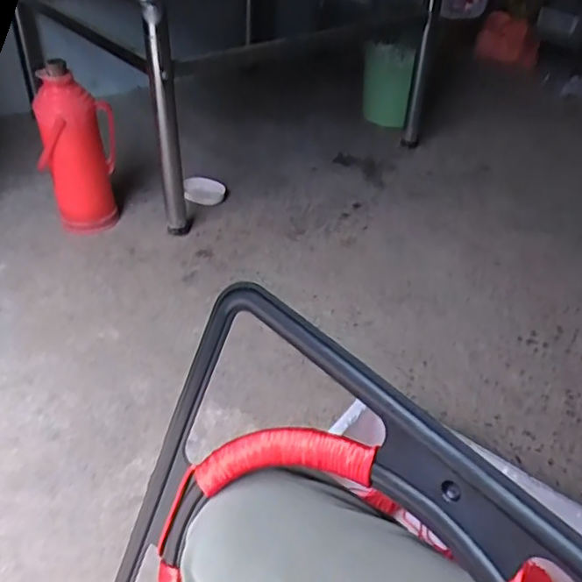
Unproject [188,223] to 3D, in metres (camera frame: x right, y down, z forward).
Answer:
(-0.257, -0.170, 1.452)

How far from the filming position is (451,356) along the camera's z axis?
43.16 inches

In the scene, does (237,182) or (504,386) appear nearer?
(504,386)

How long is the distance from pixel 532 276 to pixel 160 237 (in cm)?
85.7

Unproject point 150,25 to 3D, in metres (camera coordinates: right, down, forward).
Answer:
(-0.275, -0.518, 1.137)

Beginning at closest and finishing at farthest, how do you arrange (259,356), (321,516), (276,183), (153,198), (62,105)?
(321,516) < (259,356) < (62,105) < (153,198) < (276,183)

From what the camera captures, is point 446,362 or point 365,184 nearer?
point 446,362

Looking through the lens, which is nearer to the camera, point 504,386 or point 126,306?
point 504,386

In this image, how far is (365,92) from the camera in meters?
2.074

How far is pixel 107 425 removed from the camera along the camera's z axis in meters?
0.948

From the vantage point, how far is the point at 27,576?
2.466 feet

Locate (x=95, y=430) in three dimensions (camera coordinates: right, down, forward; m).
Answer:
(-0.318, 0.227, 0.943)

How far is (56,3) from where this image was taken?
1.739m

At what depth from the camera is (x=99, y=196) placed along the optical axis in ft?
4.481

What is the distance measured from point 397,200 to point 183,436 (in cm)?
130.0

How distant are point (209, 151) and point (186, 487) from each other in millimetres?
1409

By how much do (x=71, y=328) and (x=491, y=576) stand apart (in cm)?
101.5

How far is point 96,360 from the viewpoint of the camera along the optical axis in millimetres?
1073

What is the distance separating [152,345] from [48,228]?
0.499 meters

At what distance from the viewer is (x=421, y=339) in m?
1.128

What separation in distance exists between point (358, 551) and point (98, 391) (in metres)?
0.792

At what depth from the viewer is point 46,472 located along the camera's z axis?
0.883 meters

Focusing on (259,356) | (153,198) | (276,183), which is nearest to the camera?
(259,356)
